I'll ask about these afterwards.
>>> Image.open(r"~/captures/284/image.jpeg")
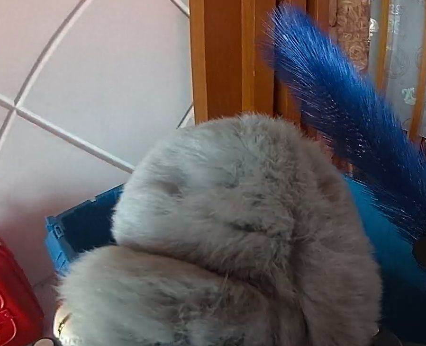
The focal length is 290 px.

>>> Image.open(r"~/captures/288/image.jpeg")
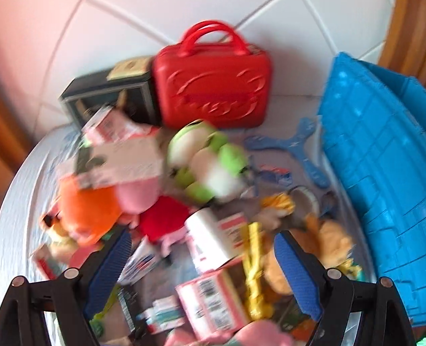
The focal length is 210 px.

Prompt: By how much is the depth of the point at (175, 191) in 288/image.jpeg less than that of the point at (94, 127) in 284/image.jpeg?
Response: 23.9 centimetres

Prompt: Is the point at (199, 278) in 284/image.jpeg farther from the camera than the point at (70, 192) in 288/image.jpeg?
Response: nope

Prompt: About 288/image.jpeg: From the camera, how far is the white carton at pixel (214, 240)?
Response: 32.3 centimetres

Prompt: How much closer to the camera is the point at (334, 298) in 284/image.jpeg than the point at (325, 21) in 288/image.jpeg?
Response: 41.1 centimetres

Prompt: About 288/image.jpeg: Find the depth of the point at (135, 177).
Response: 30.5 centimetres

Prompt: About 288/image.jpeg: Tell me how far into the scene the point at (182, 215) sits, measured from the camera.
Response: 35.7 centimetres

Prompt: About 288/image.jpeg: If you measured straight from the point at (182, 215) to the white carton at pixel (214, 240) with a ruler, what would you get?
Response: 7.4 centimetres

